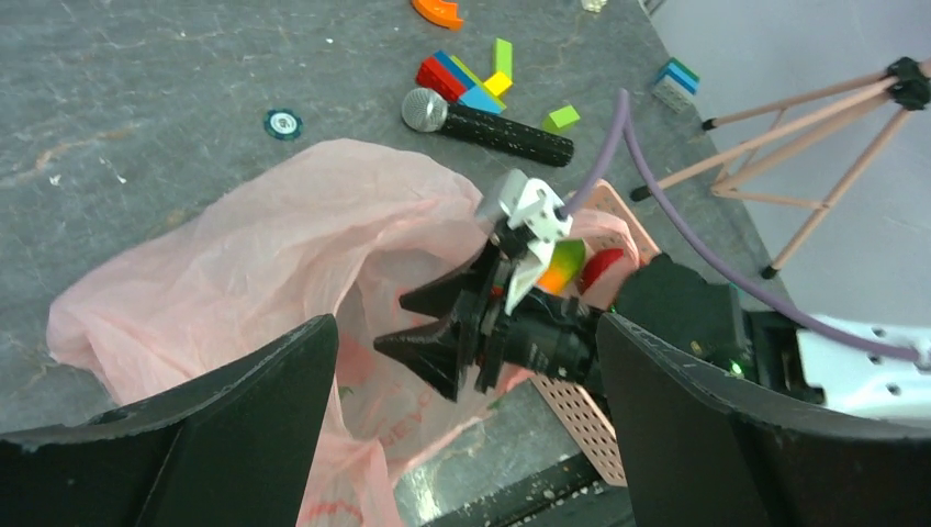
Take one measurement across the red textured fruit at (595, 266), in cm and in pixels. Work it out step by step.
Actual size ≈ 5.8 cm
Edges: (580, 281), (616, 248)
Apparent size = √((616 - 580)² + (281 - 248)²) = 49 px
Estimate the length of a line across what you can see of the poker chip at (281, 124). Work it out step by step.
Actual size ≈ 3.9 cm
Edges: (264, 124), (302, 124)
Apparent size = 302 - 264 = 38 px
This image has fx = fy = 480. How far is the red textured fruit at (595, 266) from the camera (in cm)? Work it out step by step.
Depth = focal length · actual size / apparent size = 480 · 5.8 / 49 = 56.8 cm
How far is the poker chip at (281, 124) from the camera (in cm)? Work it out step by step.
Depth = focal length · actual size / apparent size = 480 · 3.9 / 38 = 49.3 cm
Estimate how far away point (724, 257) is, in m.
0.737
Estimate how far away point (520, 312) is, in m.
0.313
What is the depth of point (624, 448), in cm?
12.5
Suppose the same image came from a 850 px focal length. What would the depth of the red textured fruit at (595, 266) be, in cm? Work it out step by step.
Depth = focal length · actual size / apparent size = 850 · 5.8 / 49 = 100.6 cm
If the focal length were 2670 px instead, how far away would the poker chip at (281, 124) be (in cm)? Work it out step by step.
Depth = focal length · actual size / apparent size = 2670 · 3.9 / 38 = 274.0 cm
